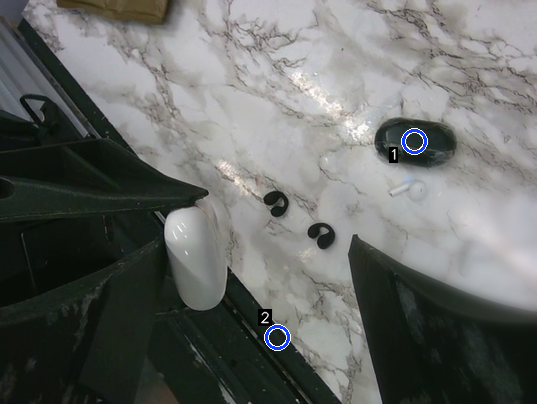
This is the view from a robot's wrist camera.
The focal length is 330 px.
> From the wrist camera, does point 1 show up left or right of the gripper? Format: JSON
{"result": "right"}
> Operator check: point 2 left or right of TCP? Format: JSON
{"result": "right"}
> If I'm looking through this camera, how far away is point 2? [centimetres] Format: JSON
{"result_cm": 34.7}
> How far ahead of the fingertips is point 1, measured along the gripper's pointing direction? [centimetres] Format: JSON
{"result_cm": 13.9}
